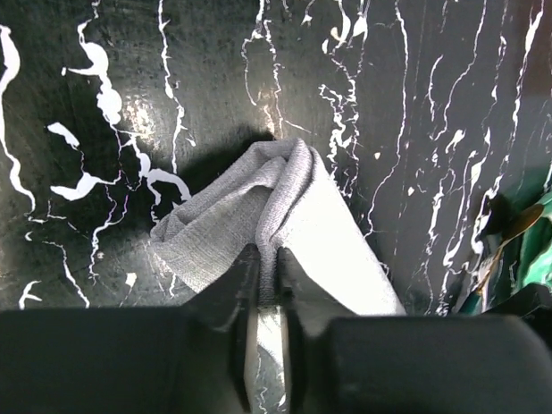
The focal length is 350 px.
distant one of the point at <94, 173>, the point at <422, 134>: the point at <422, 134>
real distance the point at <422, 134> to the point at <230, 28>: 5.8 inches
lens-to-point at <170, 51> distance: 5.3 inches
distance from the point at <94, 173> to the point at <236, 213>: 2.3 inches
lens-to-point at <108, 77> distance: 5.0 inches
